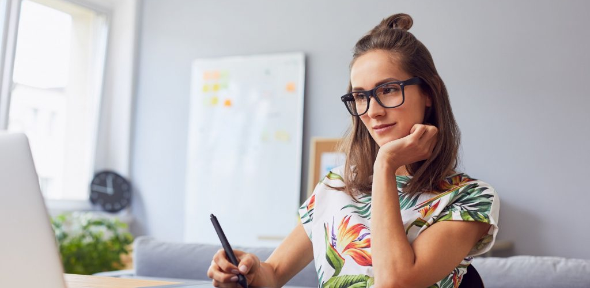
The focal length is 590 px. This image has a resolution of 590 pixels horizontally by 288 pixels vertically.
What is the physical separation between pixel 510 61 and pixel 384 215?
3074mm

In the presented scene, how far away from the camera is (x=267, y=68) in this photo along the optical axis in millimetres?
4523

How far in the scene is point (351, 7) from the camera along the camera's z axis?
4.33 metres

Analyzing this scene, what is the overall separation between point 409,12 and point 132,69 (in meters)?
2.49

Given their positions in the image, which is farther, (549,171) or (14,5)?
(14,5)

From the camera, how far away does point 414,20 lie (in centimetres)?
404

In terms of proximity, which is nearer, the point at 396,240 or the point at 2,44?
the point at 396,240

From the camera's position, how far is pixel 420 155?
1160 mm

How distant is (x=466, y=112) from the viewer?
389 cm

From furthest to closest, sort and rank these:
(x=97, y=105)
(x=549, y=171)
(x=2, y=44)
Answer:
(x=97, y=105)
(x=2, y=44)
(x=549, y=171)

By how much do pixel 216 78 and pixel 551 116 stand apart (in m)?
2.52

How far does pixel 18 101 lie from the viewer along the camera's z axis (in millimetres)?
4508

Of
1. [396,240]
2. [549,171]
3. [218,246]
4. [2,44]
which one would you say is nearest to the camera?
[396,240]

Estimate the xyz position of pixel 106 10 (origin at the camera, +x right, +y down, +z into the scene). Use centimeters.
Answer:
(-168, -119, 520)

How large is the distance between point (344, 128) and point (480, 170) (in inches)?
38.0

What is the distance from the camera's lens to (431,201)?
1150 millimetres

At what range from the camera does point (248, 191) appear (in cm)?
451

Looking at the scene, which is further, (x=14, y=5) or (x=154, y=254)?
(x=14, y=5)

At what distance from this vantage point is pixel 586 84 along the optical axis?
142 inches

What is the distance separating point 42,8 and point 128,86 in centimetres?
94

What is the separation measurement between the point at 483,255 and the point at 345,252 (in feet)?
8.64

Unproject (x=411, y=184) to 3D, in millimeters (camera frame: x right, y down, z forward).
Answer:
(240, 83, 1206)

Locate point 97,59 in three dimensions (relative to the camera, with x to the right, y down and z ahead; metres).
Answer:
(-1.76, -0.75, 5.21)
